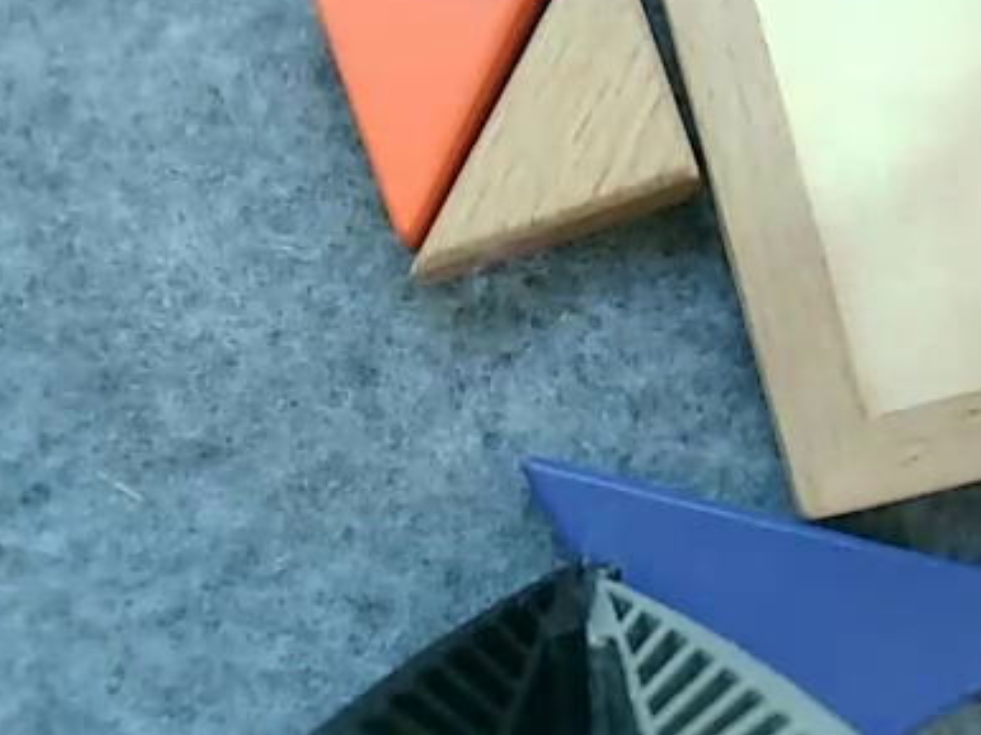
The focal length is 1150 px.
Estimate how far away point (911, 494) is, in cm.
12.2
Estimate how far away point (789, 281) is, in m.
0.125
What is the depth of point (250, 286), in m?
0.137
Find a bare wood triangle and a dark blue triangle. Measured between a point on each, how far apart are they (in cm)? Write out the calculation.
Bare wood triangle: at (573, 141), depth: about 12.7 cm
Dark blue triangle: at (837, 596), depth: about 12.1 cm
Offset across the image: about 5.7 cm
Depth offset = 12.7 - 12.1 = 0.6 cm
Total distance = sqrt(offset across the image^2 + depth offset^2) = sqrt(5.7^2 + 0.6^2) = 5.7 cm
